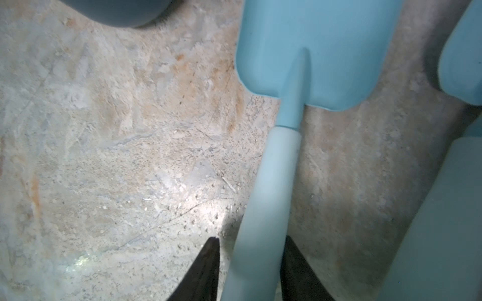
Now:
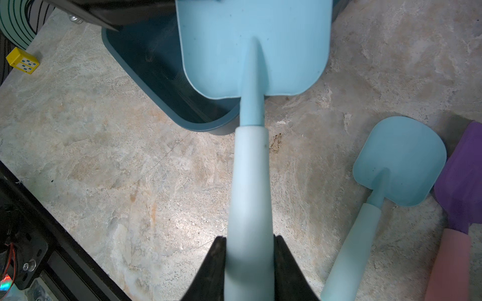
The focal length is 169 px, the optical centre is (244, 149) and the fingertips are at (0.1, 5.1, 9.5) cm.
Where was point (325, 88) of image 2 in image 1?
out of view
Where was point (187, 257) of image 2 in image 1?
[101, 265]
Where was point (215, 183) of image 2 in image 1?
[136, 129]
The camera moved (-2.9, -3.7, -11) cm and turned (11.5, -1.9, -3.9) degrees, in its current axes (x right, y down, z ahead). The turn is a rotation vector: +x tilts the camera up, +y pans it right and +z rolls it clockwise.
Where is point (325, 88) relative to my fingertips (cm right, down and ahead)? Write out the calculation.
In image 1: out of view, so can't triangulate
Depth by eye ≈ 22.1 cm
Right of the camera ≈ 10.6 cm
Down from the camera ≈ -7.4 cm
Offset = (right, down, depth) - fingertips = (10.6, -7.4, 22.1) - (0.1, 5.1, 9.5) = (10.5, -12.5, 12.6) cm
Would the fingertips close on that exact spot? no
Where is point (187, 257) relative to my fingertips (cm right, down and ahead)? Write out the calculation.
In image 1: (101, 265)
Lens distortion: small
Without the rotation = (101, 265) rotated by (-11.5, 1.9, 3.9) degrees = (77, 306)
Shift in x = 77 - 187 = -110 px
Pixels from centre = 77 - 244 = -167 px
Depth = (focal length * move right - pixels from centre * move ahead) / shift = (169 * (-2.9) - (-167) * (-11)) / (-110) = (-490.1 - 1837) / (-110) = -2327.1 / (-110) = 21.2 cm
Right of the camera ≈ -7.1 cm
Down from the camera ≈ 12.7 cm
Offset = (right, down, depth) - fingertips = (-7.1, 12.7, 21.2) - (0.1, 5.1, 9.5) = (-7.2, 7.6, 11.7) cm
Would the fingertips close on that exact spot? no
